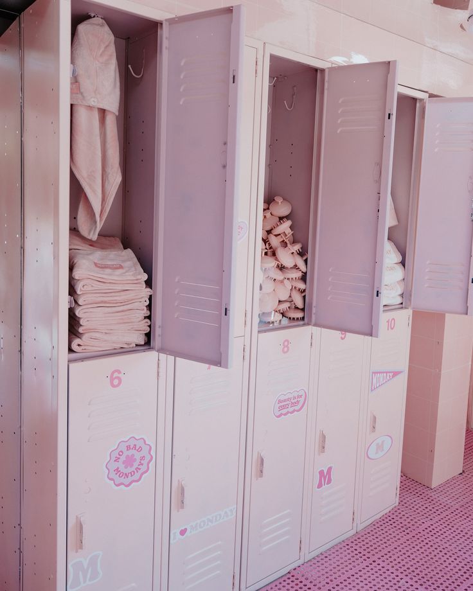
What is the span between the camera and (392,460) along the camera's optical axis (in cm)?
355

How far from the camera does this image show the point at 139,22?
220 centimetres

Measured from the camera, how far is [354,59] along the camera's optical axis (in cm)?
284

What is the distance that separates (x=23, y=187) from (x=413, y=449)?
3240mm

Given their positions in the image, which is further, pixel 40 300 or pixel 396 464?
pixel 396 464

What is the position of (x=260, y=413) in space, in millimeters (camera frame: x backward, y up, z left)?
(-2713, -575, -118)

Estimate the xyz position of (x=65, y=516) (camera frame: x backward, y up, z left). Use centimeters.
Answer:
(-206, -82, 63)

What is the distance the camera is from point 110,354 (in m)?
2.17

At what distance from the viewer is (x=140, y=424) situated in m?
2.26

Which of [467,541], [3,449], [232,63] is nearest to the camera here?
[232,63]

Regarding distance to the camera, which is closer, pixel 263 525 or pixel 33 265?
pixel 33 265

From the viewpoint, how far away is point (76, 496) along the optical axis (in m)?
2.08

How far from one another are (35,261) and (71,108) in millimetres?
588

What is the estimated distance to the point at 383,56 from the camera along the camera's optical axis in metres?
2.99

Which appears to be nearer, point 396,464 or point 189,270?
point 189,270

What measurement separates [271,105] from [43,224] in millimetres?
1576

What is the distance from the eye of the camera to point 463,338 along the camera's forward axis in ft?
13.1

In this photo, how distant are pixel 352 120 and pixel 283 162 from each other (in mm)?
484

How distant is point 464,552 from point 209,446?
69.1 inches

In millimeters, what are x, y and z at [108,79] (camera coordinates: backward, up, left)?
(-2123, 825, 489)

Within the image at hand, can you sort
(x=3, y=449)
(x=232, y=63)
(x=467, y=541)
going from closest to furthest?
(x=232, y=63) < (x=3, y=449) < (x=467, y=541)

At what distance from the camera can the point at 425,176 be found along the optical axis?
334cm

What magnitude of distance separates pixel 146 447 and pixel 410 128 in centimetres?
239
